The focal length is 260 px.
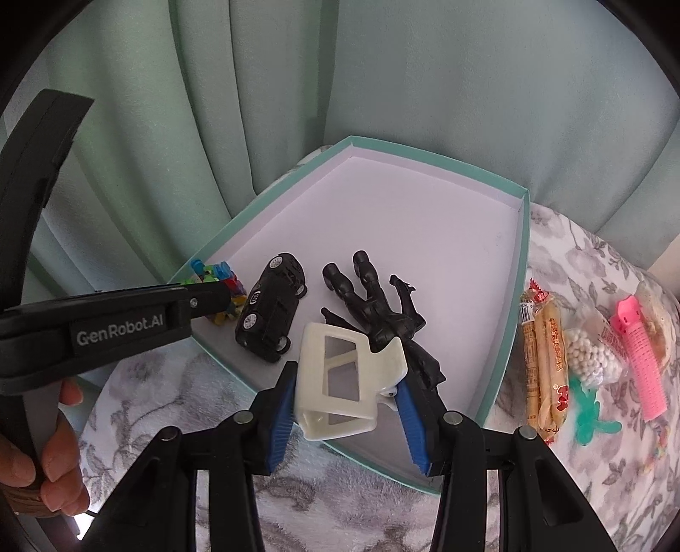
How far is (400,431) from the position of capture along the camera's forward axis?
135 millimetres

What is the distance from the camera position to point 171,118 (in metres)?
0.137

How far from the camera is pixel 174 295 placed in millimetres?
75

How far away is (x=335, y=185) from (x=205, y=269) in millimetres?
176

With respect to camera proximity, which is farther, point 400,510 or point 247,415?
point 400,510

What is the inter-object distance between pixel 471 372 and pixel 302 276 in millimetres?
134

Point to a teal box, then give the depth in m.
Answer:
[423,155], 0.263 m

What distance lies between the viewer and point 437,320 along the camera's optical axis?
172 millimetres

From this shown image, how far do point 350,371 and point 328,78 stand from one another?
1.143 feet

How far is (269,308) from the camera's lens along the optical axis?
156 mm

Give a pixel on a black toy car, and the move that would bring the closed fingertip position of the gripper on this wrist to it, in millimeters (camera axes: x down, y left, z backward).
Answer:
(270, 314), offset (-27, 46, -26)

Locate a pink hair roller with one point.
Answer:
(642,353)

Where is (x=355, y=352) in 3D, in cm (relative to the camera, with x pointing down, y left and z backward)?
(2.5, -0.5, -12.3)

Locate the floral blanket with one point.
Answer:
[574,272]

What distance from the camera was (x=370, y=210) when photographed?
0.796ft

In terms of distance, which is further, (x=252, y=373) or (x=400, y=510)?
(x=252, y=373)

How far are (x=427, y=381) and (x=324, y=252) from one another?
0.135 metres

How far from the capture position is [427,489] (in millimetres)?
94

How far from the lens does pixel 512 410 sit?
0.434ft

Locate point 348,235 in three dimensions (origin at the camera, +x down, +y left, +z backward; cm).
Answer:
(-5.6, -0.4, -22.5)

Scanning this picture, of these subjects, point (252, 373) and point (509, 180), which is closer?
point (252, 373)
